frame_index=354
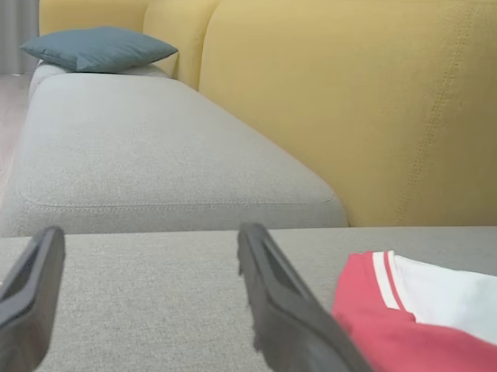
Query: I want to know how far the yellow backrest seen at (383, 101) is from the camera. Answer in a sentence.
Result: The yellow backrest seen at (383, 101) sits 30.4in from the camera.
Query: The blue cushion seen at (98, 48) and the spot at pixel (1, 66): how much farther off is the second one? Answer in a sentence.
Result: Along the optical axis, the spot at pixel (1, 66) is offset behind the blue cushion seen at (98, 48) by 64.3in.
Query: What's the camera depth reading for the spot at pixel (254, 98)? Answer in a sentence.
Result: The camera's distance to the spot at pixel (254, 98) comes out to 47.9in.
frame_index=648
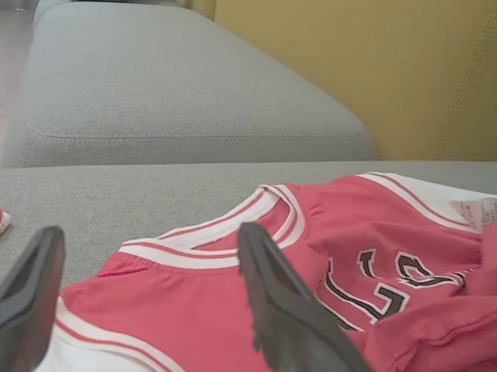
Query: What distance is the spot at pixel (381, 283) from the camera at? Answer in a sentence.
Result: The depth of the spot at pixel (381, 283) is 11.4in.
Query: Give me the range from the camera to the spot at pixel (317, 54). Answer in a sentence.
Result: The depth of the spot at pixel (317, 54) is 37.8in.
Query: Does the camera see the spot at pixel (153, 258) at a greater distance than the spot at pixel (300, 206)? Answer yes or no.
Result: no
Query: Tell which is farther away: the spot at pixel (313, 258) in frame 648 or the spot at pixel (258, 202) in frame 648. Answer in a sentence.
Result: Between the spot at pixel (313, 258) in frame 648 and the spot at pixel (258, 202) in frame 648, the more distant from the lens is the spot at pixel (258, 202) in frame 648.
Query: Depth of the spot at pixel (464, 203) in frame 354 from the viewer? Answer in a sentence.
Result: Seen from the camera, the spot at pixel (464, 203) in frame 354 lies at a depth of 30.1in.
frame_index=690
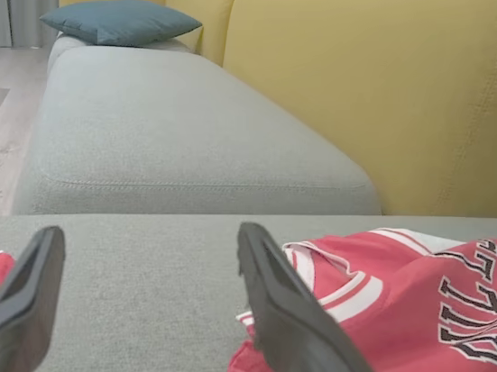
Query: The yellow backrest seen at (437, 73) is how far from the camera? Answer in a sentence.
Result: The z-distance from the camera to the yellow backrest seen at (437, 73) is 28.2in.
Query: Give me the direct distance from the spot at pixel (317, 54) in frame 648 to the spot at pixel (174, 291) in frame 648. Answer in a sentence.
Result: distance from the spot at pixel (317, 54) in frame 648 to the spot at pixel (174, 291) in frame 648 is roughly 31.6in
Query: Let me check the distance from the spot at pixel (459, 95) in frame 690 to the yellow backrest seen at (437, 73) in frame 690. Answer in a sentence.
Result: In the real scene, the spot at pixel (459, 95) in frame 690 and the yellow backrest seen at (437, 73) in frame 690 are separated by 2.1in, point to point.
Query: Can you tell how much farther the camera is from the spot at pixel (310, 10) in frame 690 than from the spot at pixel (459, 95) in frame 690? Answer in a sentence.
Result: The depth of the spot at pixel (310, 10) in frame 690 exceeds that of the spot at pixel (459, 95) in frame 690 by 15.1in.
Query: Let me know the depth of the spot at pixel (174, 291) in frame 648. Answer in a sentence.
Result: In camera coordinates, the spot at pixel (174, 291) in frame 648 has a depth of 9.9in.
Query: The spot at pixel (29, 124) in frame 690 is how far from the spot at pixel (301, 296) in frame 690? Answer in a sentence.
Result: Going straight from the spot at pixel (301, 296) in frame 690 to the spot at pixel (29, 124) in frame 690 covers 72.4in.
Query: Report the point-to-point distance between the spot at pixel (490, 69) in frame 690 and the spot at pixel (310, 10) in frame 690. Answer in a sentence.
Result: A string stretched from the spot at pixel (490, 69) in frame 690 to the spot at pixel (310, 10) in frame 690 would measure 20.1in.
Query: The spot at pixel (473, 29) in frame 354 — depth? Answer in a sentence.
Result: The spot at pixel (473, 29) in frame 354 is at a depth of 27.0in.
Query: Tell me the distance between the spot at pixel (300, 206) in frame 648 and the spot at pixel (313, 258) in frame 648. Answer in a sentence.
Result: The estimated distance from the spot at pixel (313, 258) in frame 648 to the spot at pixel (300, 206) in frame 648 is 4.2in.
